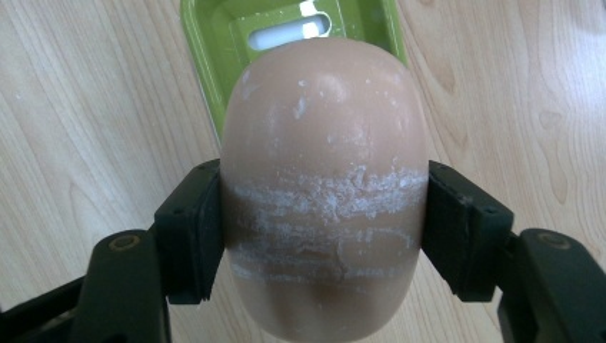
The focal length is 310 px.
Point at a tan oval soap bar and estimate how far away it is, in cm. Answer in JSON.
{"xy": [325, 153], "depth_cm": 6.6}
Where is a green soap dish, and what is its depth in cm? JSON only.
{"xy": [235, 27], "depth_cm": 15.0}
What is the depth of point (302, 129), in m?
0.066
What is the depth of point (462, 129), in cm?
18.6
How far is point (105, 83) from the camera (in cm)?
16.1
